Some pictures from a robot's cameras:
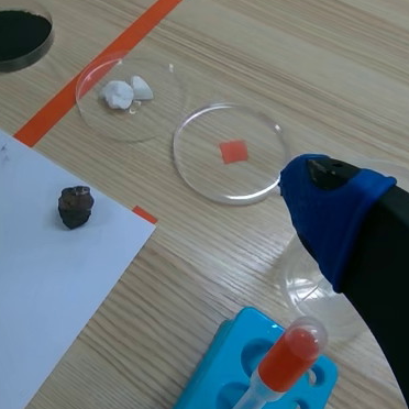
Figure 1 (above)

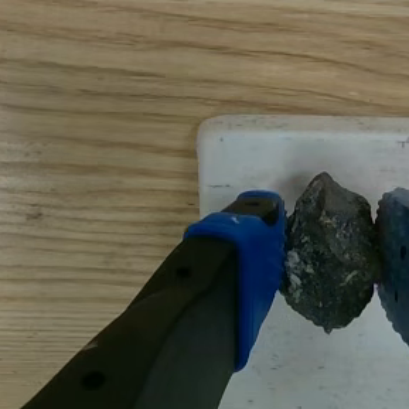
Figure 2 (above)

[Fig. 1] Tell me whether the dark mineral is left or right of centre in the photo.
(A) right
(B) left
B
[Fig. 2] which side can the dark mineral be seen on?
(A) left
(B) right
B
